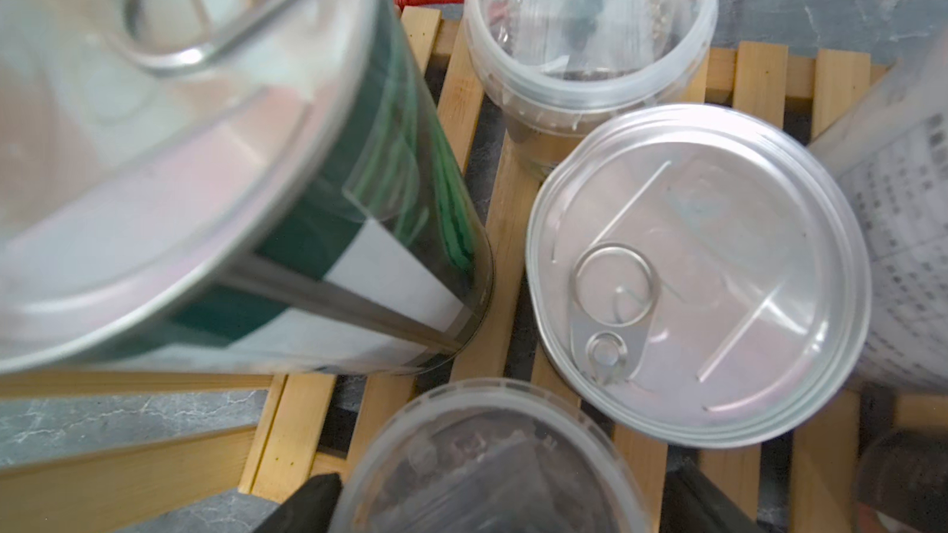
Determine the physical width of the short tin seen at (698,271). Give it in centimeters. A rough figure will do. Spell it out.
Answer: Eight centimetres.
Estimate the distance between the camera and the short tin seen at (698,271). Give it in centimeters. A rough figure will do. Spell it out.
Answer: Ten centimetres.
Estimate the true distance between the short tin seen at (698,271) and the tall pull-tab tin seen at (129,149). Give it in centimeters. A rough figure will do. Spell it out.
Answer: Eleven centimetres.
